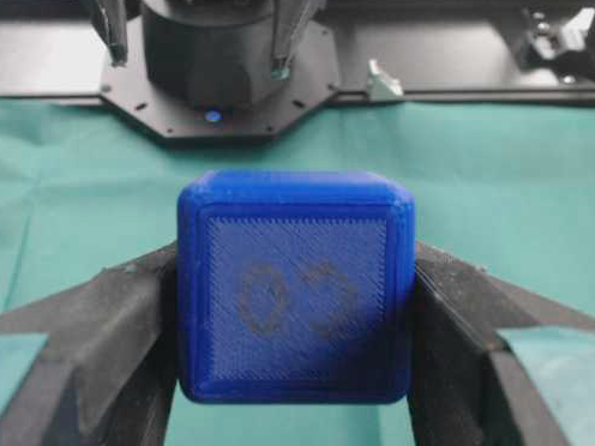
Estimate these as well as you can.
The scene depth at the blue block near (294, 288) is 0.137m.
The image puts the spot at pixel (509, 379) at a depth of 0.096m.
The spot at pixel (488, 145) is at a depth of 0.608m.
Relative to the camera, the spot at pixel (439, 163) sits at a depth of 0.594m.
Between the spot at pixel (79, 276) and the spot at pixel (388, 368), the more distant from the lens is the spot at pixel (79, 276).
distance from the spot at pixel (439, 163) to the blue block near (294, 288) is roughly 0.473m
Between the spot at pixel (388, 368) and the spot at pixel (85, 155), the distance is 0.484m.
